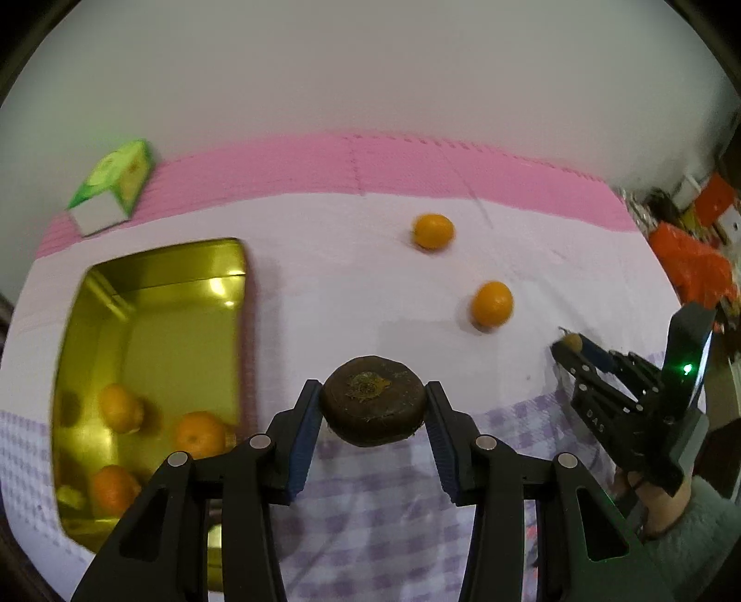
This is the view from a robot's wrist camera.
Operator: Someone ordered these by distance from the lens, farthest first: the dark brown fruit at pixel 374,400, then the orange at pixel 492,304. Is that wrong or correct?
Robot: wrong
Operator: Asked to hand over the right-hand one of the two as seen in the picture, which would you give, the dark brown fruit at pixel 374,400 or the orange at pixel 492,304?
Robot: the orange
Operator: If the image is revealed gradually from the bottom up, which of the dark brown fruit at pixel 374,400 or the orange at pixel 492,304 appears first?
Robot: the dark brown fruit
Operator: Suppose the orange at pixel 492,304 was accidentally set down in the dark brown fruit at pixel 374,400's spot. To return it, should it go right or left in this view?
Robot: right
